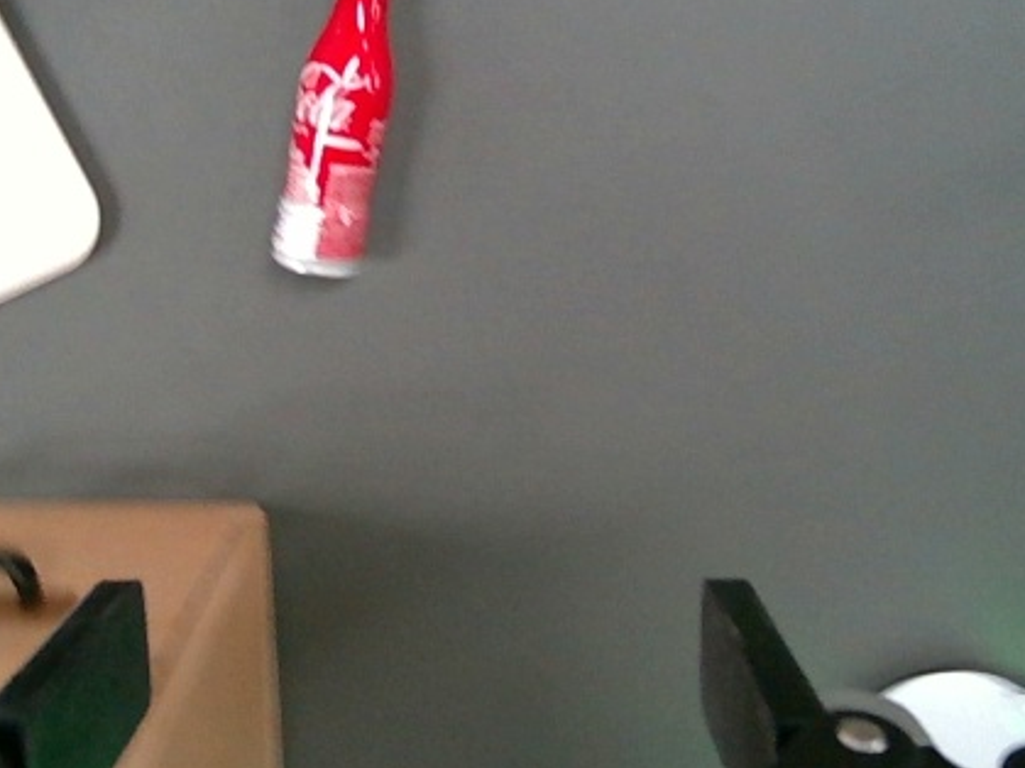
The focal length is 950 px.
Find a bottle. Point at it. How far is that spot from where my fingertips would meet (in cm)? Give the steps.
Where the fingertips would meet: pixel (414, 599), depth ≈ 15.5 cm
Bottle: pixel (346, 79), depth ≈ 50.4 cm
Ahead = object depth - fingertip depth = 50.4 - 15.5 = 34.9 cm
Right of the fingertips ≈ -5.8 cm
Down from the fingertips ≈ -15.8 cm
Straight-line distance = √(ahead² + right² + down²) = √(34.9² + (-5.8)² + (-15.8)²) = 38.7 cm
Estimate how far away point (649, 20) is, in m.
0.55
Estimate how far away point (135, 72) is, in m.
0.54
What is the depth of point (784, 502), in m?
0.62
